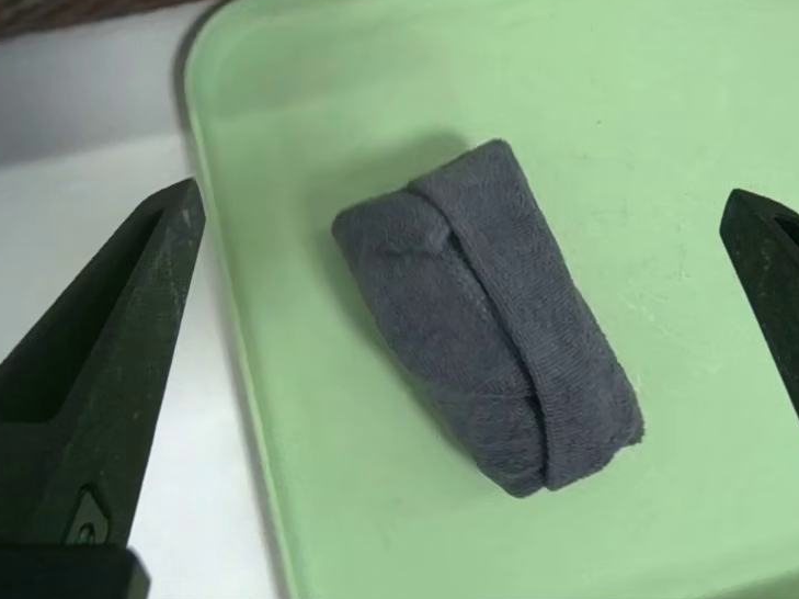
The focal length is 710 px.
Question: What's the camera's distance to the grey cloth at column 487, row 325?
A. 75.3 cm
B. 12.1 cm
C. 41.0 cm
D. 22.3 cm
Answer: D. 22.3 cm

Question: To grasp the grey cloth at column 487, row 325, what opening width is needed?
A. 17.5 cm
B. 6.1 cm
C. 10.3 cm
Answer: B. 6.1 cm

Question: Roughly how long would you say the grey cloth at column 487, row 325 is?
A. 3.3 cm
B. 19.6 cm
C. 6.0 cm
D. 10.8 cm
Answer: D. 10.8 cm

